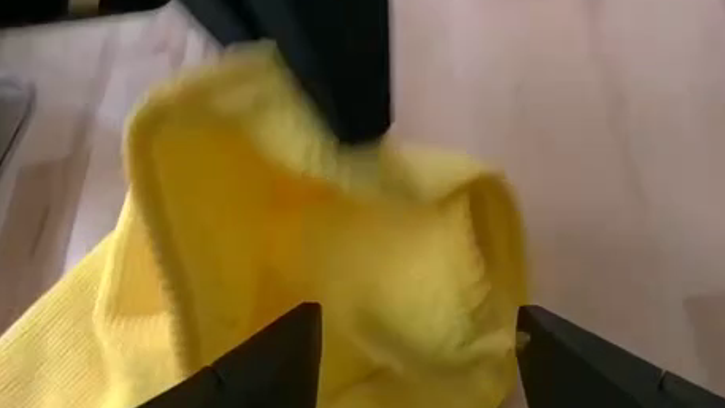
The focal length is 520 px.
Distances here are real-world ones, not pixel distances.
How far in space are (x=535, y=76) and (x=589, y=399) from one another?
14.6cm

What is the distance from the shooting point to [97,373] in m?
0.181

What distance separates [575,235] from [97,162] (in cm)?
21.4

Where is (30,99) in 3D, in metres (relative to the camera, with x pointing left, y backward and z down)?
(0.180, -0.288, -0.056)

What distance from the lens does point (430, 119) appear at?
7.80 inches

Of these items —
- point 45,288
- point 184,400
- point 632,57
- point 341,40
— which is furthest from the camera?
point 45,288

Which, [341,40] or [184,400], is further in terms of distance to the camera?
[341,40]

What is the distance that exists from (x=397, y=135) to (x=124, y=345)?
0.122 metres

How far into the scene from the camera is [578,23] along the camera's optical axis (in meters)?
0.197

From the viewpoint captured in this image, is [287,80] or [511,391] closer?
[287,80]

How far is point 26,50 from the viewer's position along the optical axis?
313mm

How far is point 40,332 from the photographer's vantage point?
0.636 feet

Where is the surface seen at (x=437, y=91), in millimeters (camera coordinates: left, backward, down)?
(-29, -204, -44)

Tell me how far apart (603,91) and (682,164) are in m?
0.038

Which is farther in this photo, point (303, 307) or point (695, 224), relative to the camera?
point (695, 224)

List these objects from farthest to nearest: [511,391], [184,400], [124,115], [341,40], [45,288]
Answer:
[124,115] → [45,288] → [511,391] → [341,40] → [184,400]

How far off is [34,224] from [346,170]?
8.30 inches

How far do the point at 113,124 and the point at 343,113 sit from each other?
0.673 ft

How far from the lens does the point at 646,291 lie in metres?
0.146

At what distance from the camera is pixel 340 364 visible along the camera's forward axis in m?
0.138

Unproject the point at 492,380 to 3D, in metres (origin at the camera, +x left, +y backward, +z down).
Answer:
(-0.036, -0.139, 0.049)

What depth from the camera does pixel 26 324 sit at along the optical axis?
19.7cm

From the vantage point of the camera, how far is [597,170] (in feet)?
0.550
